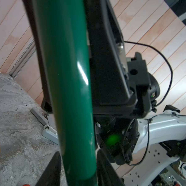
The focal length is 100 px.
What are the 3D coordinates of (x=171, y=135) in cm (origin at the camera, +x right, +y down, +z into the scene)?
(20.8, 10.7, 31.2)

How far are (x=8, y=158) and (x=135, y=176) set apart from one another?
41.9 cm

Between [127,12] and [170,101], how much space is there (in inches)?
23.77

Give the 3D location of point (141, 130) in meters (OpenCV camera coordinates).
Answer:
(0.104, 0.077, 0.244)

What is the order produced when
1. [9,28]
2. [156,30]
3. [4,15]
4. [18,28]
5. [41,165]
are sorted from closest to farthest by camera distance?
[41,165]
[4,15]
[9,28]
[18,28]
[156,30]

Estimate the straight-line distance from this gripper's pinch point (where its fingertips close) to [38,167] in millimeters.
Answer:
314

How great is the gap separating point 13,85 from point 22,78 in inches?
4.71

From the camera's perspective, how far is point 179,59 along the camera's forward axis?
0.753 meters

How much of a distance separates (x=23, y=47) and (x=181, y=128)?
29.37 inches

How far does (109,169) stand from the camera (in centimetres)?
7.1

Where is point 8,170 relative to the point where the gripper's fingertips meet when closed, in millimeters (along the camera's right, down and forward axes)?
(-198, 131, 138)

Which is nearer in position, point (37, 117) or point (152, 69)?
point (37, 117)

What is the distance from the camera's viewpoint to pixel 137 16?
0.677 meters

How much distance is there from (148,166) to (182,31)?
2.541 ft

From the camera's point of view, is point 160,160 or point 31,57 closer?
point 160,160

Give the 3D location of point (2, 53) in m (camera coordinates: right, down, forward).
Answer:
(-0.438, -0.179, 0.453)

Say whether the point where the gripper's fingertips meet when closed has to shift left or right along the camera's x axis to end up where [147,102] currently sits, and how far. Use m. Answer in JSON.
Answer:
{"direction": "right", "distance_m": 0.056}

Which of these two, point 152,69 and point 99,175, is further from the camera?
point 152,69

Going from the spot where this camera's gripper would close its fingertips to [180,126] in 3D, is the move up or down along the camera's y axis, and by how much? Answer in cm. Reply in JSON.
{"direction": "down", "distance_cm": 3.1}

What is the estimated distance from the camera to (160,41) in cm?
72.0

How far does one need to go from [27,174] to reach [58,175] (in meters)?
0.292

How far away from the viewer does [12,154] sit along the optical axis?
0.866 ft

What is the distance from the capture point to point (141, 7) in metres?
0.676

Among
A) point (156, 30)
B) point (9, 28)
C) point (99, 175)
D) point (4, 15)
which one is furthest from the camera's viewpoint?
point (156, 30)

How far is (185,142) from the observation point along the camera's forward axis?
32.6cm

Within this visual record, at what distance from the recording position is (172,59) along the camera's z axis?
29.32 inches

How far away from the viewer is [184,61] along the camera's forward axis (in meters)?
0.761
